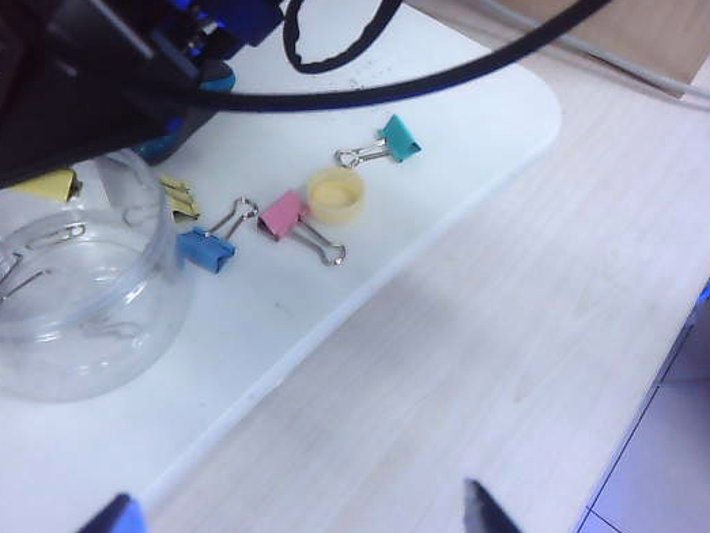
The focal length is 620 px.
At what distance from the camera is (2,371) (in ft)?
0.861

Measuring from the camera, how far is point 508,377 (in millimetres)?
360

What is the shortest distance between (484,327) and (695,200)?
207 millimetres

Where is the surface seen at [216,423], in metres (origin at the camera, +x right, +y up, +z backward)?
(-0.060, -0.069, -0.272)

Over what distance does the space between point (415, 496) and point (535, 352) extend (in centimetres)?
11.5

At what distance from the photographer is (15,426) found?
0.863 feet

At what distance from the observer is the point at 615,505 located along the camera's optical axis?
3.563ft

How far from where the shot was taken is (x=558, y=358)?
37.0 centimetres

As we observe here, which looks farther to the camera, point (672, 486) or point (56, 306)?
point (672, 486)

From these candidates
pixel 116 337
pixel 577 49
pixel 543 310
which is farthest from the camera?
pixel 577 49

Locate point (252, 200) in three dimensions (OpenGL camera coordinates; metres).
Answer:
(-0.057, 0.037, -0.343)

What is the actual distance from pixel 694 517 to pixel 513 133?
100.0cm

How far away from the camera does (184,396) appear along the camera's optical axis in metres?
0.277

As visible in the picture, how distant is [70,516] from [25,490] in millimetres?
22

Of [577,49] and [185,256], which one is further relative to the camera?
[577,49]

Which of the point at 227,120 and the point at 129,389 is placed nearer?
the point at 129,389

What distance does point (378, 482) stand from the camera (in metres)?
0.320

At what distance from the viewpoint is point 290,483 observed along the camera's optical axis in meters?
0.316

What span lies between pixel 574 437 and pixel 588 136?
250mm

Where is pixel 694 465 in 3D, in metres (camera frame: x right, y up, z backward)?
(0.623, -0.366, -1.139)

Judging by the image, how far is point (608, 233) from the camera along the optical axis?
42.9 centimetres

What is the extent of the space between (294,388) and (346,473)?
2.13 inches

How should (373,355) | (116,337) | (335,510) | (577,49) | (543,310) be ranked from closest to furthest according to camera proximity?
1. (116,337)
2. (335,510)
3. (373,355)
4. (543,310)
5. (577,49)
